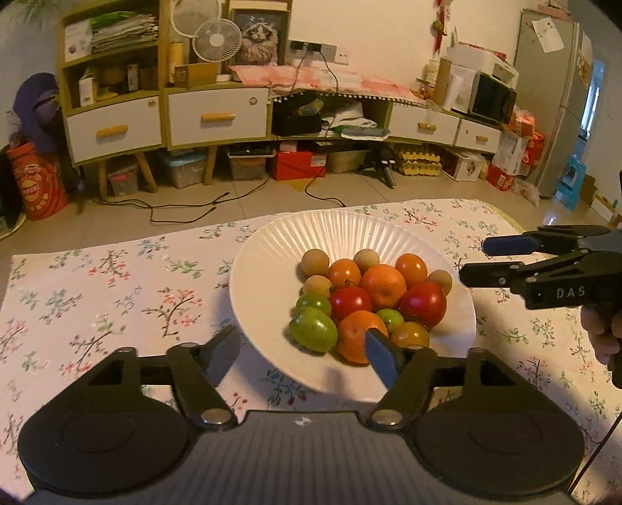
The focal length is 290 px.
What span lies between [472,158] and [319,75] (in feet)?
3.383

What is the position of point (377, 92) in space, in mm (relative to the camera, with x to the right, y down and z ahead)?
(312, -725, 1021)

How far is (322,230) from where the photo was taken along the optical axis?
11.50 inches

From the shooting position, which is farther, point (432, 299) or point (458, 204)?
point (458, 204)

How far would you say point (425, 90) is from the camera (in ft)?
3.993

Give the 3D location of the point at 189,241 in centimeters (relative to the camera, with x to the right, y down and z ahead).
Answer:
(-12.5, -2.8, 30.5)

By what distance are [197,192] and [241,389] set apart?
0.982m

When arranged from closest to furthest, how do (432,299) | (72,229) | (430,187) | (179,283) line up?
(432,299)
(179,283)
(72,229)
(430,187)

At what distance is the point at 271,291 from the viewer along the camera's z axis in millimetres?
232

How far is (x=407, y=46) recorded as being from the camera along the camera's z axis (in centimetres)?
111.7

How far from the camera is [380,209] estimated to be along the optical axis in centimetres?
39.4

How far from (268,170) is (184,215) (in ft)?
1.408

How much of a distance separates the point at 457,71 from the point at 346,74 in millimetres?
641

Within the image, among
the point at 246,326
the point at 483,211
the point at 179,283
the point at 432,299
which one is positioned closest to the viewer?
the point at 246,326

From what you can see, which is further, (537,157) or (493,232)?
(537,157)

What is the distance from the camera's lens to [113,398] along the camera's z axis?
56mm

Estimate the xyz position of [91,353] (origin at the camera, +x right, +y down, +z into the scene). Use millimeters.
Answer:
(-176, 73, 188)

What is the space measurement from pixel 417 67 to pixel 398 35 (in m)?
0.218

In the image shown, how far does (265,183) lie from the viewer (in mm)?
1128

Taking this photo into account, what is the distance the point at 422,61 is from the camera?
1191mm

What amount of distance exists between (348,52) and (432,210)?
45.23 inches

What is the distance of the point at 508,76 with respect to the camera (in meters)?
1.061

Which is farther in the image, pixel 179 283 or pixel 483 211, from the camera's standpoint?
pixel 483 211
